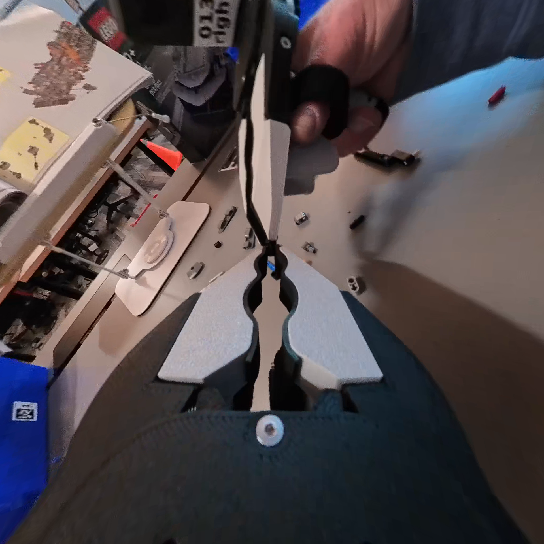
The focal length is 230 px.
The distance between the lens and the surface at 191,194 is 48.1 centimeters.
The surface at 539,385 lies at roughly 11.8 centimeters from the camera.
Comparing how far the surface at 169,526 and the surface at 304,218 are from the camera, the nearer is the surface at 169,526.
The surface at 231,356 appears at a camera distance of 6.9 centimeters.
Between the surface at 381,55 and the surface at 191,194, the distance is 41.2 centimeters.
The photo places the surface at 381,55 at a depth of 14.6 centimeters.
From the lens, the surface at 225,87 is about 51.3 centimeters away.
